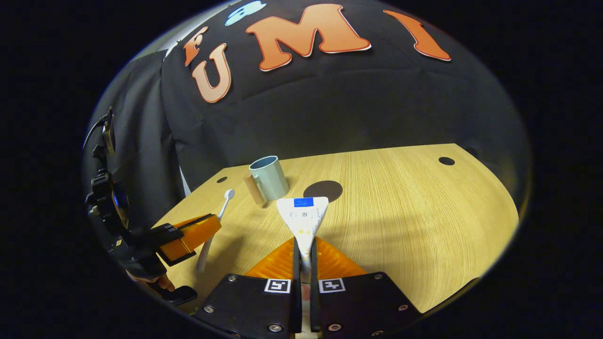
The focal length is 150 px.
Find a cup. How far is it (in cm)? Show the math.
Pixel: (266, 182)
Endpoints: (247, 186), (283, 173)
Size in the image = √((283 − 247)² + (186 − 173)²) = 38 px
Actual size ≈ 9.1 cm
Distance from the camera = focal length × actual size ÷ size in the image = 150 × 9.1 ÷ 38 = 35.9 cm
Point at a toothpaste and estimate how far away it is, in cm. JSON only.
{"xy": [302, 211], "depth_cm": 14.6}
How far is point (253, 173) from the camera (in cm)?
33.2
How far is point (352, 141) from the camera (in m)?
0.48
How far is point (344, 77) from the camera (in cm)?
33.8
